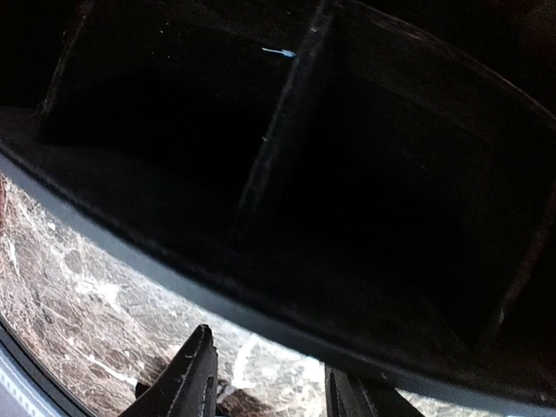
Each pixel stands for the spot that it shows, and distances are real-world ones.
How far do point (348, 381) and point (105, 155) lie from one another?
11.9cm

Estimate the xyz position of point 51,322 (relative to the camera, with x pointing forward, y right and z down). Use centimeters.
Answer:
(17.1, -16.4, 8.6)

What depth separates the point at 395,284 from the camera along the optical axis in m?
0.104

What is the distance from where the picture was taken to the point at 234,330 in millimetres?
143

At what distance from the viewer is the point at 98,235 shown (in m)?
0.063

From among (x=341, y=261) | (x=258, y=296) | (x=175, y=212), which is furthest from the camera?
(x=341, y=261)

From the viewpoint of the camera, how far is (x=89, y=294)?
158 mm

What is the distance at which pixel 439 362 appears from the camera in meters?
0.057

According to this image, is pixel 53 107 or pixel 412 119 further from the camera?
pixel 412 119

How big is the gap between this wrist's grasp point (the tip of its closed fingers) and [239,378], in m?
0.070

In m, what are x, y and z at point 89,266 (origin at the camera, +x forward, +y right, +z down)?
(0.155, -0.110, 0.035)

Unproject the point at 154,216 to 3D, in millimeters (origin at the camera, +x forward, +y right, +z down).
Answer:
(75, -31, 2)

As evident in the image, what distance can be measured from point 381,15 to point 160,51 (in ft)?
0.357

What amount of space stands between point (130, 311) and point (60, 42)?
0.175 metres

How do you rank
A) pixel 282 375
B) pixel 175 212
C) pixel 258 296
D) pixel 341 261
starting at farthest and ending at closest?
pixel 282 375, pixel 341 261, pixel 175 212, pixel 258 296

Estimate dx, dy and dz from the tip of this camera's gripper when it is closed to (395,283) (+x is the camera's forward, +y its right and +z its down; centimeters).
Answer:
(1.2, 4.8, -2.3)

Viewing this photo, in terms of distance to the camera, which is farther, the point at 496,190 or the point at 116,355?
the point at 116,355

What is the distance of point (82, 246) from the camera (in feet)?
0.507

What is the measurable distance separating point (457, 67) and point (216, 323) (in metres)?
0.149

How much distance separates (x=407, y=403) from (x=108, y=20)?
0.155 m

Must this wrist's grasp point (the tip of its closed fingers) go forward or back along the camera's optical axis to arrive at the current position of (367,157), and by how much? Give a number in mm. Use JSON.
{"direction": "forward", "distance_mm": 25}

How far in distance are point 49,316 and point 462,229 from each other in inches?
10.45

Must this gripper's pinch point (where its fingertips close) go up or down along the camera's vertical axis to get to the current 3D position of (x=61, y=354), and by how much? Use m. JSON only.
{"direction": "down", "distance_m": 0.062}

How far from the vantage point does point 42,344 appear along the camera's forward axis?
0.584ft

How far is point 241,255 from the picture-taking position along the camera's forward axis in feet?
0.244

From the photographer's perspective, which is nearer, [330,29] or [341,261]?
[330,29]

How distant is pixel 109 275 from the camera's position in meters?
0.153
